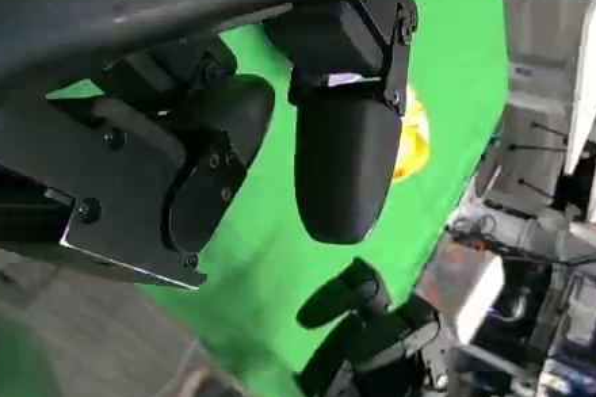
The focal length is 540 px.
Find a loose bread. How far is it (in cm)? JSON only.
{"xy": [411, 148], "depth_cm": 53.6}
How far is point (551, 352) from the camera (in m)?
2.02
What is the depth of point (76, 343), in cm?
116.1
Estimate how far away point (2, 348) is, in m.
0.41
